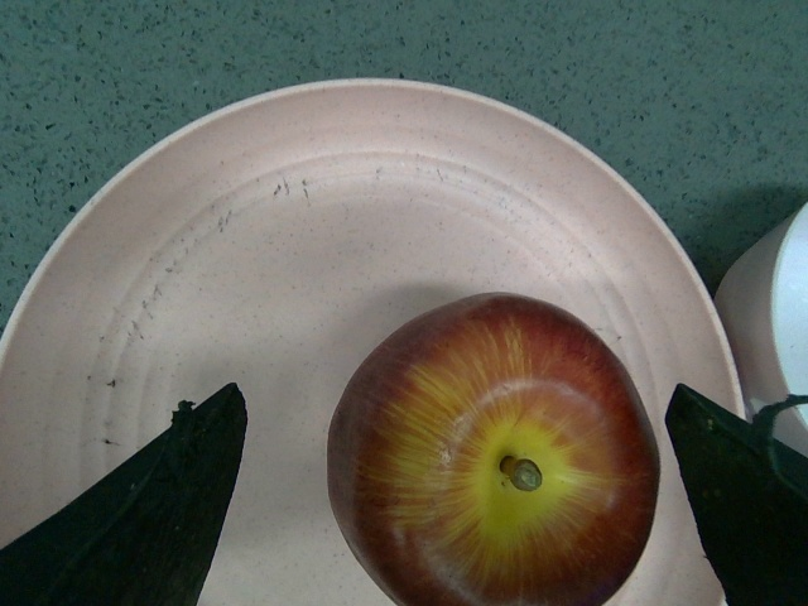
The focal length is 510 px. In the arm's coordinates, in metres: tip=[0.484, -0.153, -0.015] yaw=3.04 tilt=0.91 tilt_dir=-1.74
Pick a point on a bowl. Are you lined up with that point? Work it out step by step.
Bowl: pixel (761, 297)
Going straight down, the gripper lands at: (454, 401)
Gap right in the picture ≈ 0.104 m
Gap up in the picture ≈ 0.042 m
Picture right, in the arm's axes = (cos(yaw), sin(yaw)) = (cos(3.04), sin(3.04)) = (-0.995, 0.101)
Picture up, in the arm's axes = (-sin(yaw), cos(yaw)) = (-0.101, -0.995)
Move = gap right × picture right + gap up × picture up = 0.104 × (-0.995, 0.101) + 0.042 × (-0.101, -0.995) = (-0.108, -0.031) m
Target = tip + move = (0.484, -0.153) + (-0.108, -0.031) = (0.376, -0.184) m
Length of the move = √((-0.108)² + (-0.031)²) = 0.112 m
Lined up (within 0.02 m)? 0.112 ≥ 0.02, so no
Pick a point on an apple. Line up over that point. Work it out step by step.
Apple: pixel (495, 455)
Going straight down, the gripper lands at: (454, 401)
Gap right in the picture ≈ 0.008 m
Gap up in the picture ≈ -0.010 m
Picture right, in the arm's axes = (cos(yaw), sin(yaw)) = (cos(3.04), sin(3.04)) = (-0.995, 0.101)
Picture up, in the arm's axes = (-sin(yaw), cos(yaw)) = (-0.101, -0.995)
Move = gap right × picture right + gap up × picture up = 0.008 × (-0.995, 0.101) + (-0.010) × (-0.101, -0.995) = (-0.007, 0.011) m
Target = tip + move = (0.484, -0.153) + (-0.007, 0.011) = (0.477, -0.142) m
Length of the move = √((-0.007)² + 0.011²) = 0.013 m
Lined up to begin with (within 0.02 m)? 0.013 < 0.02, so yes
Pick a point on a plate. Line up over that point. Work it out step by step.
Plate: pixel (312, 215)
Going straight down, the gripper lands at: (454, 401)
Gap right in the picture ≈ -0.038 m
Gap up in the picture ≈ 0.077 m
Picture right, in the arm's axes = (cos(yaw), sin(yaw)) = (cos(3.04), sin(3.04)) = (-0.995, 0.101)
Picture up, in the arm's axes = (-sin(yaw), cos(yaw)) = (-0.101, -0.995)
Move = gap right × picture right + gap up × picture up = -0.038 × (-0.995, 0.101) + 0.077 × (-0.101, -0.995) = (0.030, -0.080) m
Target = tip + move = (0.484, -0.153) + (0.030, -0.080) = (0.514, -0.233) m
Length of the move = √(0.030² + (-0.080)²) = 0.085 m
Lined up to begin with (within 0.02 m)? 0.085 ≥ 0.02, so no
